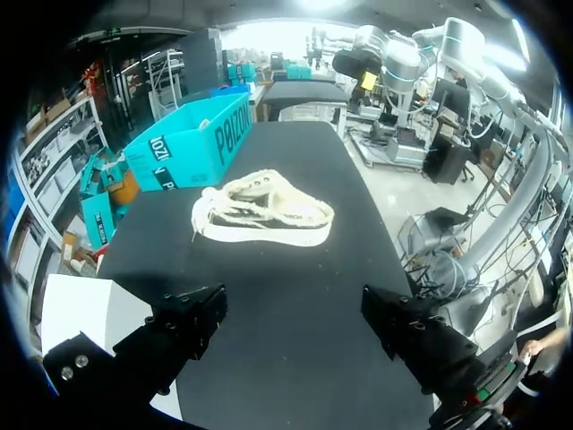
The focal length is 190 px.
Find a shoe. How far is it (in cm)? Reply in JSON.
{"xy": [289, 224], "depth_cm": 31.0}
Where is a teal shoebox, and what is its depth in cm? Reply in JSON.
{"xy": [185, 151], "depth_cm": 36.1}
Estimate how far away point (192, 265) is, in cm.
30.7
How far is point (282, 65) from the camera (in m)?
2.524
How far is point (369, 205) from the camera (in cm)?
40.5
